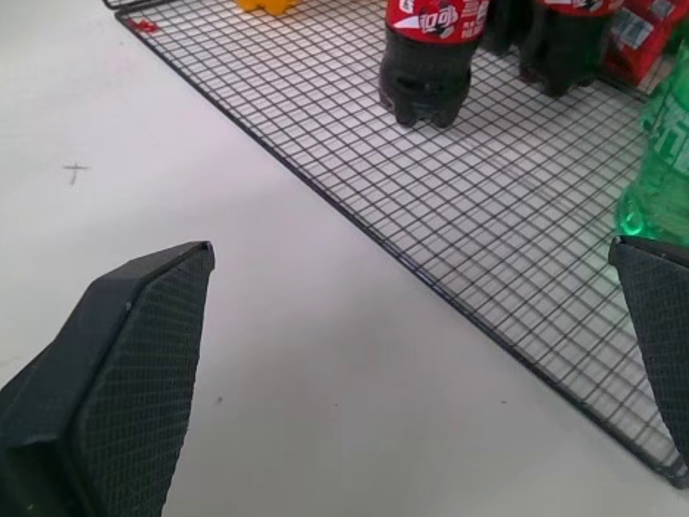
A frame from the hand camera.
Pixel (116, 6) has a depth from the camera of 45.0 cm.
The camera is separated from pixel (225, 124) by 36.7 cm.
The distance of pixel (351, 88) from pixel (290, 71) is about 4.7 cm.
The camera depth at pixel (682, 162) is 25.8 cm.
Comparing pixel (510, 116) with pixel (495, 404), the nearer to the camera is pixel (495, 404).
The distance from the camera to pixel (351, 88) is 40.8 cm.
In this image, the depth of pixel (290, 71) is roughly 41.5 cm.
